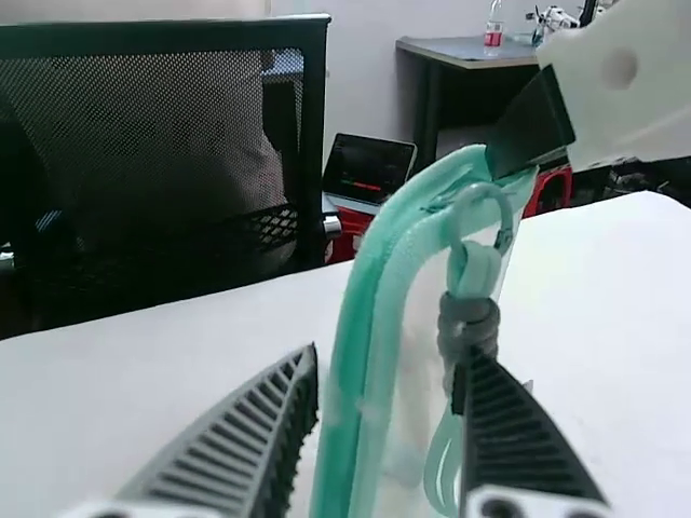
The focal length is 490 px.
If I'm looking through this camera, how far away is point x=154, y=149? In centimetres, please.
64.7 centimetres

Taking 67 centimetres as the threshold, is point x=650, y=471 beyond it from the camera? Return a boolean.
False

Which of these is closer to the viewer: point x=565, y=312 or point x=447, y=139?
Point x=565, y=312

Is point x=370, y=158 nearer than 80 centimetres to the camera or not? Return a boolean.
False

